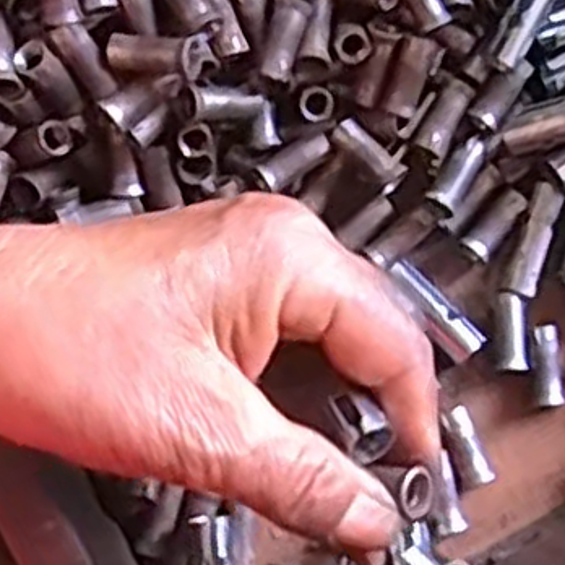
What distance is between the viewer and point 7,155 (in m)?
0.323

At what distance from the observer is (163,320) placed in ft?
0.772

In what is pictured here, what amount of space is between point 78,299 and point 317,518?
72mm

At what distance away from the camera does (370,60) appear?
33.1 cm

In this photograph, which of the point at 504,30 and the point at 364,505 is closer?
the point at 364,505

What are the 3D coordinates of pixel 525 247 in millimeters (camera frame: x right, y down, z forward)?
(76, -11, 335)

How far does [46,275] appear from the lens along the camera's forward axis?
9.27 inches

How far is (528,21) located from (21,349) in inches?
7.20

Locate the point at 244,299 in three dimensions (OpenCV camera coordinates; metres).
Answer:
(-0.008, 0.004, 0.241)

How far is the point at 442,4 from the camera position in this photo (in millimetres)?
324

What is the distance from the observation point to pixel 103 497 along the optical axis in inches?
13.23

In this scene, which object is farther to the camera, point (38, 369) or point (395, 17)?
point (395, 17)

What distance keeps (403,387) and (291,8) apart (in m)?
0.125

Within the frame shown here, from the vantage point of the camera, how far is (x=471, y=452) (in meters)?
0.332

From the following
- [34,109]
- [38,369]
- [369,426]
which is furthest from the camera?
[34,109]

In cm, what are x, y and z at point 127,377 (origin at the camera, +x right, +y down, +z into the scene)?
(-3.2, 2.0, 23.3)

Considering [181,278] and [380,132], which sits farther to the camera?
[380,132]

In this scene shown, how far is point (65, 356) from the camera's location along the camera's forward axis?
0.231 metres

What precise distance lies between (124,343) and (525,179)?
0.160m

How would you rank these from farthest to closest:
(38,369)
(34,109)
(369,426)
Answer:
(34,109), (369,426), (38,369)

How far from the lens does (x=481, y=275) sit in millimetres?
346

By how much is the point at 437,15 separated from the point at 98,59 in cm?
10.1

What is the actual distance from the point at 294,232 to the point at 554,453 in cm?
14.2
